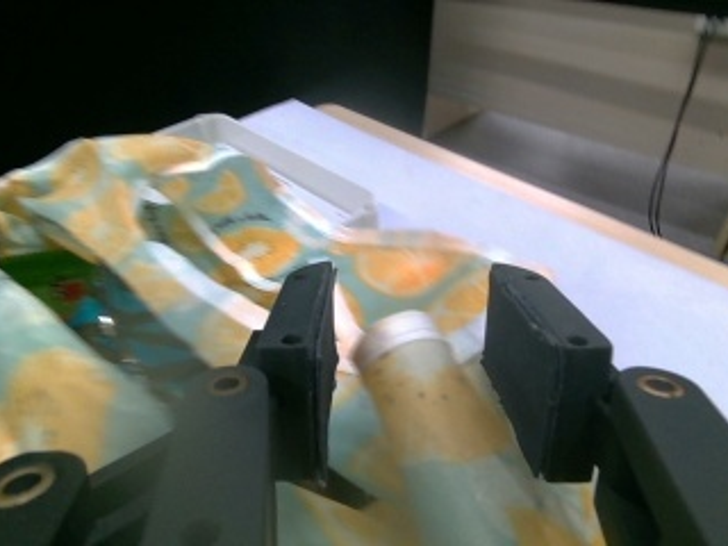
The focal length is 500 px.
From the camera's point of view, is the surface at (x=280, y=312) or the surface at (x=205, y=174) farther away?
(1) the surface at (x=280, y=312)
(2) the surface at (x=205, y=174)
(2)

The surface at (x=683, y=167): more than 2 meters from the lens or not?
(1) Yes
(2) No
(2)

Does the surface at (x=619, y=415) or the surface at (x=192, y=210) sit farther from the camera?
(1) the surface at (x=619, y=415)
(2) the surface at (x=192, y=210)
(2)

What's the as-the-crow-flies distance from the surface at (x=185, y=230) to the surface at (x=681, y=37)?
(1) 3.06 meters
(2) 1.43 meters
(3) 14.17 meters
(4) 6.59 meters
(2)

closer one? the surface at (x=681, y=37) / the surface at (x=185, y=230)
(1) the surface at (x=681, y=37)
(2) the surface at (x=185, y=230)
(2)

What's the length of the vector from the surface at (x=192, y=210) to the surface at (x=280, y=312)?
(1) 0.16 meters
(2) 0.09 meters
(1)

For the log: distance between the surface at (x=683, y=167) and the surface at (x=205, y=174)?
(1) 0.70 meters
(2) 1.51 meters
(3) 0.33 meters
(2)

